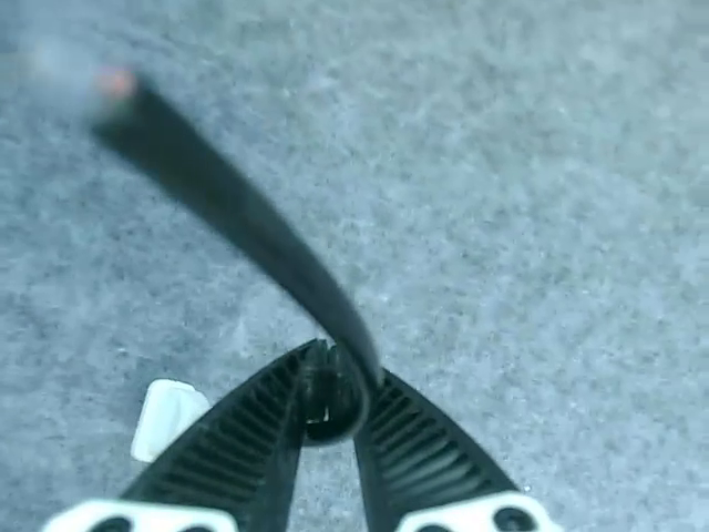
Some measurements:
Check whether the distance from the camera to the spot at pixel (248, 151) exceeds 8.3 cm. yes
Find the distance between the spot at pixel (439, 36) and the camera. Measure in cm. That's 16 cm.
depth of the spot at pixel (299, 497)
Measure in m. It's 0.17 m away.
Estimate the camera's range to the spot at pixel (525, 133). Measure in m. 0.17 m.
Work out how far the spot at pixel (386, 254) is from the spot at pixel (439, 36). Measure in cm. Best guess: 7 cm.
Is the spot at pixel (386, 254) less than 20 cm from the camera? yes
